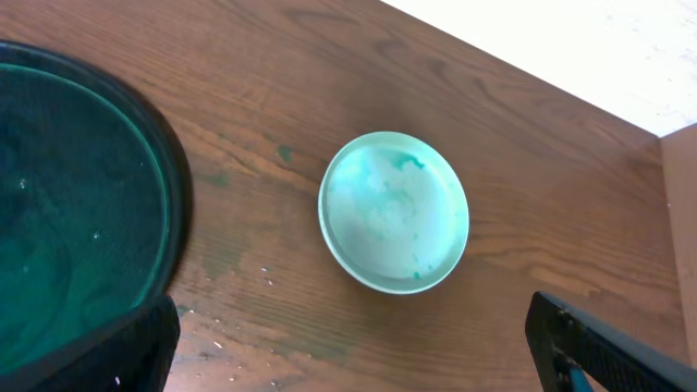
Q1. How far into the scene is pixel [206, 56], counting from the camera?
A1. 43 cm.

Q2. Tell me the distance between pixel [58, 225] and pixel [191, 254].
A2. 12 cm.

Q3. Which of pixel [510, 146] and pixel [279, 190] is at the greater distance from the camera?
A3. Pixel [510, 146].

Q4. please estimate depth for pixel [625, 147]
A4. 60 cm.

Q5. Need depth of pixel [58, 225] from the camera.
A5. 32 cm.

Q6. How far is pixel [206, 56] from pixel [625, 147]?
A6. 68 cm.

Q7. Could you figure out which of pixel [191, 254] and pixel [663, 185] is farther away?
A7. Pixel [663, 185].

